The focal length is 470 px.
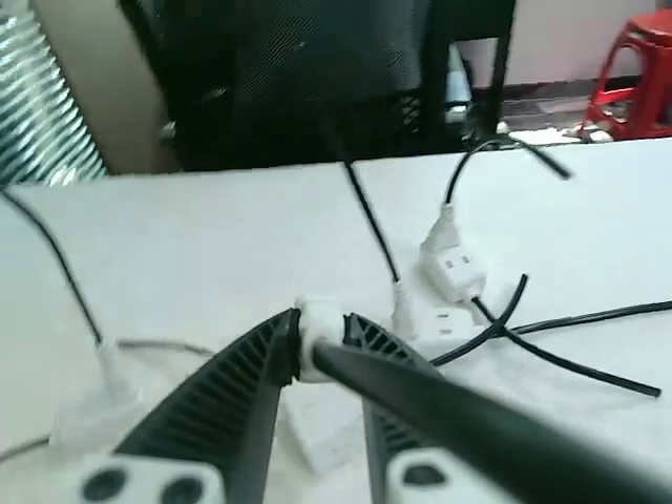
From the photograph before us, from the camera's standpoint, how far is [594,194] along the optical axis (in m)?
0.41

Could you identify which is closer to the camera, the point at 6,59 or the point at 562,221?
the point at 562,221

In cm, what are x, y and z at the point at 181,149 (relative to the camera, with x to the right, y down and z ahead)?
(-29.4, -18.4, 85.0)

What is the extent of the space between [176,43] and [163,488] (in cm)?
78.6

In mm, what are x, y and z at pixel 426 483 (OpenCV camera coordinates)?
(13, 36, 74)

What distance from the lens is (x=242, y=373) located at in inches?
4.03

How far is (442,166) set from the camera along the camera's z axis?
47.3cm

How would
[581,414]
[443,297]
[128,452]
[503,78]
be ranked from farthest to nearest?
[503,78], [443,297], [581,414], [128,452]

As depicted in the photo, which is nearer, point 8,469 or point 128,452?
point 128,452

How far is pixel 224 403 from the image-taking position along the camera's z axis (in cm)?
9.3

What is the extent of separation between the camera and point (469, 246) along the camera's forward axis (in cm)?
37.6

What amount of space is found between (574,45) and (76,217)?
2044 millimetres

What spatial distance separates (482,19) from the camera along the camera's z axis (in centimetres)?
167.4

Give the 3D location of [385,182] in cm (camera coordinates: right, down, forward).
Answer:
(4.0, -6.9, 46.3)

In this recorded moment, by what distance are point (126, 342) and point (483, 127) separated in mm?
1834

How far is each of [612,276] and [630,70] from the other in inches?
73.30

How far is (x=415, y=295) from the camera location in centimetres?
34.6

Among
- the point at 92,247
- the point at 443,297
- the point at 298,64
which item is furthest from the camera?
the point at 298,64

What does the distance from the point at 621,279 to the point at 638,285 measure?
1.1cm

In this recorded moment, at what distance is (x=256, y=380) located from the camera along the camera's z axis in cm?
10.1

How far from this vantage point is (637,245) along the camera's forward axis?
357 millimetres

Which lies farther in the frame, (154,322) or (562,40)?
(562,40)

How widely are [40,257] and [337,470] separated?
1.123 ft
